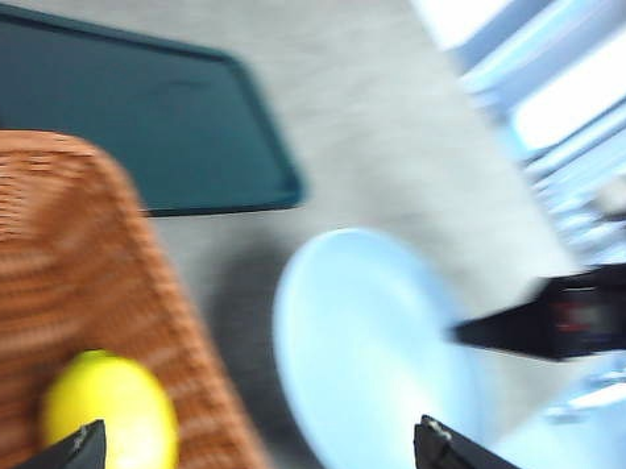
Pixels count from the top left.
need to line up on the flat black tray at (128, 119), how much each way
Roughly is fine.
Go 10 cm left and 5 cm up.
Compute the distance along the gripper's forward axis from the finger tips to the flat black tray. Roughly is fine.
36 cm more.
